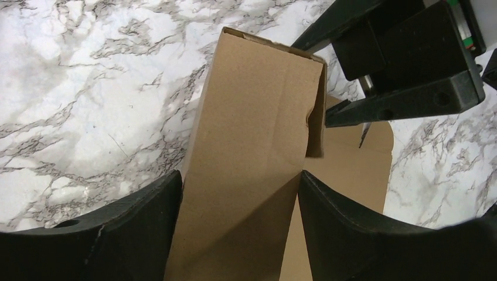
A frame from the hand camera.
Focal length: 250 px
The approach depth from the fingertips to the cardboard located at [258, 132] is about 0.8 cm.
The horizontal offset in the image from the tool tip to the cardboard located at [258, 132] is 1.1 cm to the right.
